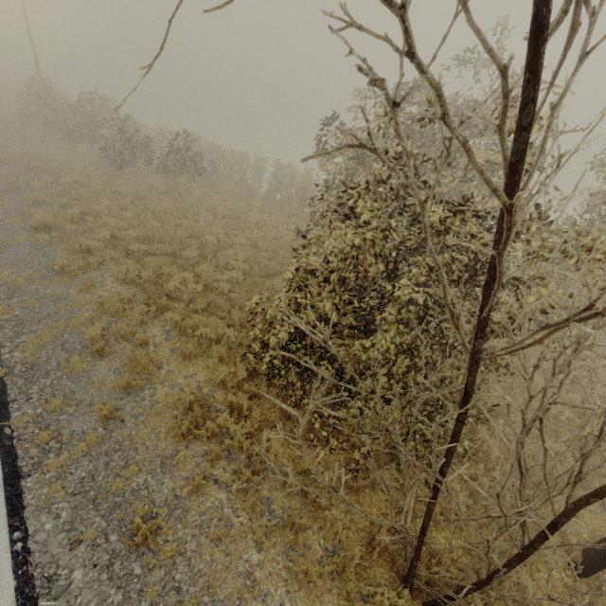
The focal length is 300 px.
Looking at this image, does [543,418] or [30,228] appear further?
[30,228]

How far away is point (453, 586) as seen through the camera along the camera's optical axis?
4.42 m

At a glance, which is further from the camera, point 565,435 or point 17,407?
point 565,435

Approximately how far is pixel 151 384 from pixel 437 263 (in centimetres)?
658

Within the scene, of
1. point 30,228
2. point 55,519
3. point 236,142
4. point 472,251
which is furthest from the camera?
point 236,142

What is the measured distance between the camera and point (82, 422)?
5750 mm

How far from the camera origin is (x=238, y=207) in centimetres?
1589

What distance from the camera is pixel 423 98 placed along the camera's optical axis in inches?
342

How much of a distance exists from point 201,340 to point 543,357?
739 centimetres

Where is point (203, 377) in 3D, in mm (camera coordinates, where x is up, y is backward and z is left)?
(-1732, -7059, 2327)

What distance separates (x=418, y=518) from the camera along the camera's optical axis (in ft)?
17.8

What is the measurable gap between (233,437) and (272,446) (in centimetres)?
91

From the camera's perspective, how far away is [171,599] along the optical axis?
396cm

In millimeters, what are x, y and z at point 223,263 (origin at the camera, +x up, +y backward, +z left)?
(1401, -10805, 2819)

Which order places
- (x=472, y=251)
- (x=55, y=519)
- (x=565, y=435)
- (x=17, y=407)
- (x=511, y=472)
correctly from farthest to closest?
(x=565, y=435), (x=17, y=407), (x=55, y=519), (x=472, y=251), (x=511, y=472)

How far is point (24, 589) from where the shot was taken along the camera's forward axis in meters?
3.82

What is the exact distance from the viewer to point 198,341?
26.7 ft

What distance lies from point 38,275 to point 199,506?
8.71m

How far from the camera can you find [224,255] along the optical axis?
11.3 metres

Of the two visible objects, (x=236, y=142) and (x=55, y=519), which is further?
(x=236, y=142)

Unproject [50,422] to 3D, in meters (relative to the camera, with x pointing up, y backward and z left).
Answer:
(-2.24, -5.66, 4.72)

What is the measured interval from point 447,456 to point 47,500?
5.77 meters
